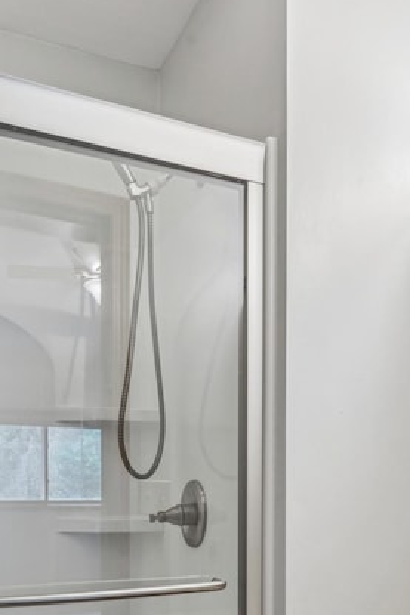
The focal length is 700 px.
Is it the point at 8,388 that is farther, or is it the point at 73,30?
the point at 73,30

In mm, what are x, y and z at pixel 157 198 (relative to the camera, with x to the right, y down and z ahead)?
(-98, -215, 1582)

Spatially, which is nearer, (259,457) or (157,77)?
(259,457)

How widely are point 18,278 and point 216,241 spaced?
0.43 metres

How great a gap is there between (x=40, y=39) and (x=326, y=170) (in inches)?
47.1

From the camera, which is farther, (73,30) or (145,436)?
(73,30)

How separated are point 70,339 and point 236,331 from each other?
355 millimetres

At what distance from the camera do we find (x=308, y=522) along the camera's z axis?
4.69 ft

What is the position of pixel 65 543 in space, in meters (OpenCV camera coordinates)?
(-0.29, 0.49, 1.42)

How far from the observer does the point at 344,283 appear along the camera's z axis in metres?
1.59

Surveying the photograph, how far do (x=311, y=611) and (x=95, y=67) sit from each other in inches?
71.9

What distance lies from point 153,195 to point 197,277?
0.19m

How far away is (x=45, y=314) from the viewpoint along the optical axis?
1536 mm

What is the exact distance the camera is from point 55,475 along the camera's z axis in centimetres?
145

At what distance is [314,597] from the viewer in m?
1.40

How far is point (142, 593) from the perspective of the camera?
1446 millimetres

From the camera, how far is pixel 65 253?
1.56 meters

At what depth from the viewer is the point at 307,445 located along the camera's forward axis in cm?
146

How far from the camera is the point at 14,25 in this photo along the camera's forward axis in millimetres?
2347

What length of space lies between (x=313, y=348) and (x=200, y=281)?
29 cm

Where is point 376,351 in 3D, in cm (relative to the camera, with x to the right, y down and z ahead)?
(39, 10, 159)
